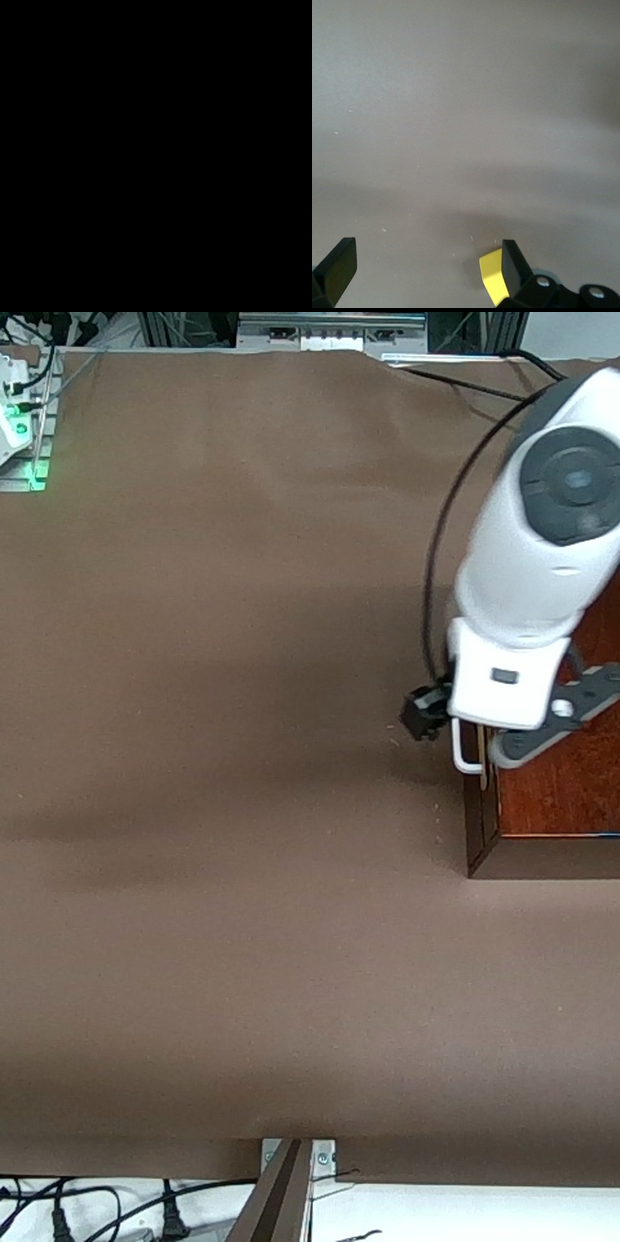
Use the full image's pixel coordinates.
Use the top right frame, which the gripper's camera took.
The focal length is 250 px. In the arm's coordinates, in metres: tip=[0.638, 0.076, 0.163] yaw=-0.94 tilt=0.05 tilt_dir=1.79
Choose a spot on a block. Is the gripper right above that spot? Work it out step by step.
Block: at (493, 276)
Where the gripper would land: (443, 187)
Gap right in the picture: about 0.060 m
Gap up in the picture: about -0.097 m
Picture right, in the arm's axes = (cos(yaw), sin(yaw)) = (cos(-0.94), sin(-0.94)) = (0.590, -0.808)
Picture up, in the arm's axes = (-sin(yaw), cos(yaw)) = (0.808, 0.590)
Move = gap right * picture right + gap up * picture up = 0.060 * (0.590, -0.808) + (-0.097) * (0.808, 0.590) = (-0.043, -0.106) m
New position = tip + move = (0.638, 0.076) + (-0.043, -0.106) = (0.595, -0.030) m
Length of the move = sqrt((-0.043)^2 + (-0.106)^2) = 0.114 m
Lined up (within 0.02 m)? 0.114 >= 0.02, so no
